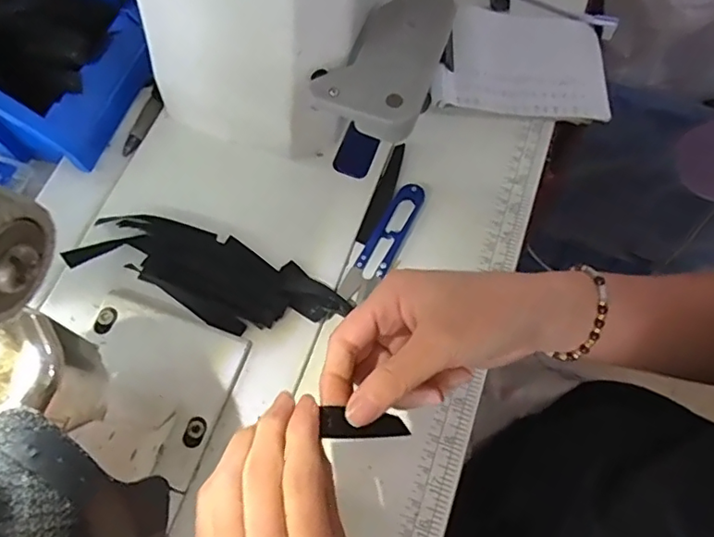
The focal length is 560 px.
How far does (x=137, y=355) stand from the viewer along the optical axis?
36.2 centimetres

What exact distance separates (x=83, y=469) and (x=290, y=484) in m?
0.08

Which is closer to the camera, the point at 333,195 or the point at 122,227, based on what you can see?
the point at 122,227

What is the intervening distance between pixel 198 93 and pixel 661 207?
621mm

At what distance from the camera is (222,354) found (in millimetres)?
368

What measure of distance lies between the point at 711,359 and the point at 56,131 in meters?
0.47

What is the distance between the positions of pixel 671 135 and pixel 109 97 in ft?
2.02

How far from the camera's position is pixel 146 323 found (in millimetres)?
371

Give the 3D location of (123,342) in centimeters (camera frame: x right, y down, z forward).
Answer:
(-15.1, 4.7, 36.4)

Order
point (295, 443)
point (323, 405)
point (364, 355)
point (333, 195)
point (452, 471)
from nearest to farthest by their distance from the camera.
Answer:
point (295, 443), point (323, 405), point (364, 355), point (452, 471), point (333, 195)

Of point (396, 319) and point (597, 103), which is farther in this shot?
point (597, 103)

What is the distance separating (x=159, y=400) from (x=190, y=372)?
0.03 metres

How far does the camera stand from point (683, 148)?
1.722ft

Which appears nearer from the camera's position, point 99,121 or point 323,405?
point 323,405

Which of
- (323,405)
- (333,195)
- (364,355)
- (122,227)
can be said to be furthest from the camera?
(333,195)

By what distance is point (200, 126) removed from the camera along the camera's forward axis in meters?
0.43

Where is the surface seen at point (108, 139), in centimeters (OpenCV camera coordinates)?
(-18.9, -9.8, 42.8)

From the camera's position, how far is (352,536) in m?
0.34

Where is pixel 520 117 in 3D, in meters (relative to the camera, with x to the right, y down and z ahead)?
(0.131, -0.121, 0.453)

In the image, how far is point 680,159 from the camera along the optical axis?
53.5 cm

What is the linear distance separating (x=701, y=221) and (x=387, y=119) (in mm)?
580

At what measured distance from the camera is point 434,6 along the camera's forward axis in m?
0.38

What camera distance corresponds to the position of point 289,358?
1.267 ft
